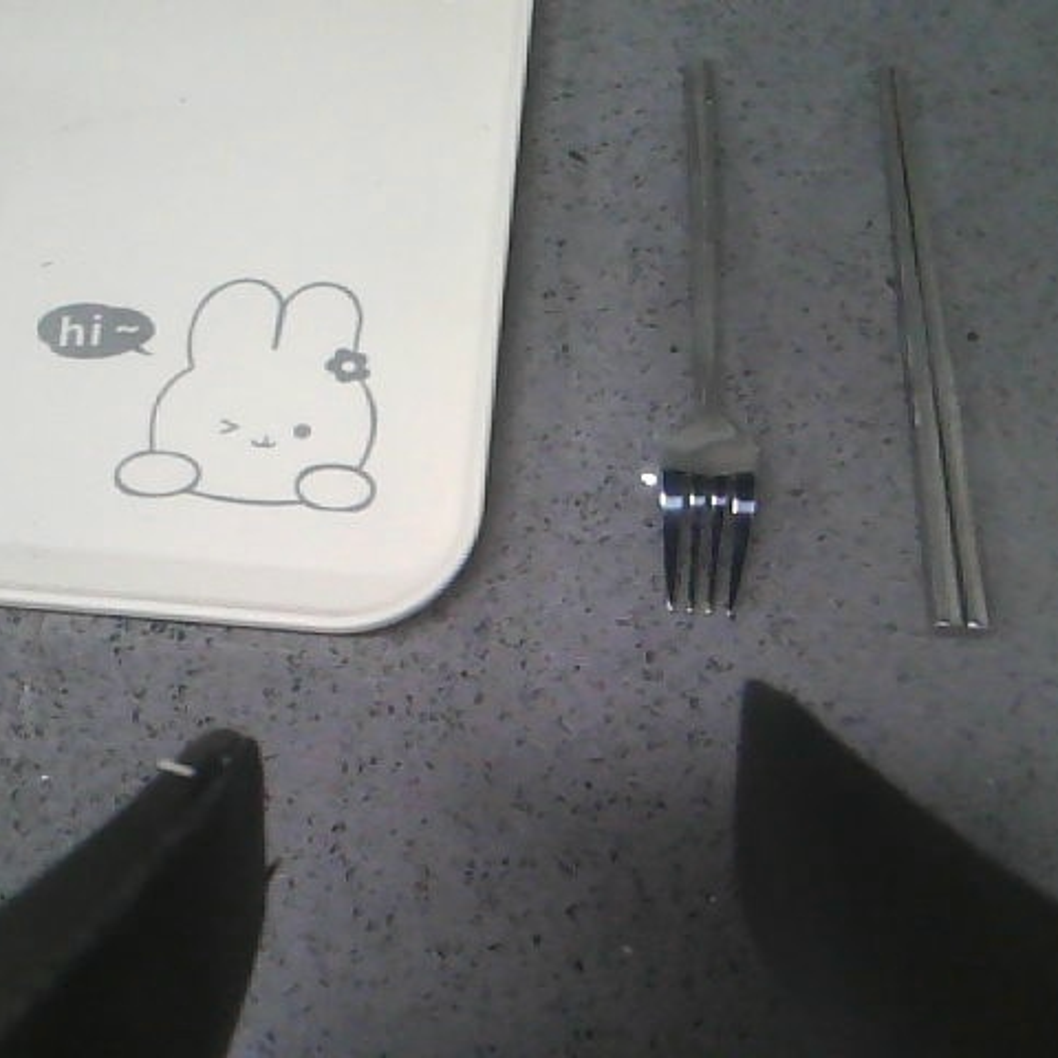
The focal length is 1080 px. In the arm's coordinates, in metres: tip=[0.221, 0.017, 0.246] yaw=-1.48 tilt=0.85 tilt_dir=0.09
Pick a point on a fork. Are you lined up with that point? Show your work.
Fork: pixel (708, 452)
Spot straight below the gripper: (512, 943)
Offset right in the image ≈ 0.054 m
Offset up in the image ≈ 0.119 m
Image right, in the arm's axes = (cos(yaw), sin(yaw)) = (cos(-1.48), sin(-1.48)) = (0.091, -0.996)
Image up, in the arm's axes = (-sin(yaw), cos(yaw)) = (0.996, 0.091)
Move = offset right × image right + offset up × image up = 0.054 × (0.091, -0.996) + 0.119 × (0.996, 0.091) = (0.123, -0.043) m
Goal = tip + move = (0.221, 0.017) + (0.123, -0.043) = (0.344, -0.026) m
Distance to move = √(0.123² + (-0.043)²) = 0.130 m
Lined up (within 0.02 m)? 0.130 ≥ 0.02, so no
